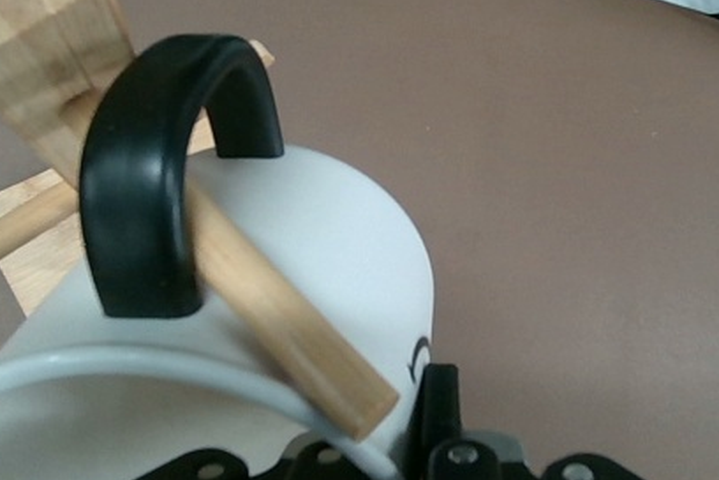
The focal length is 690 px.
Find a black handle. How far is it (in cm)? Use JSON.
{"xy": [133, 161], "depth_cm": 10.5}
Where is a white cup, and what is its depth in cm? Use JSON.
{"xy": [90, 399], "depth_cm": 16.2}
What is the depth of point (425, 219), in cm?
45.9
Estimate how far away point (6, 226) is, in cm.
19.2
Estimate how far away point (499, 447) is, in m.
0.133
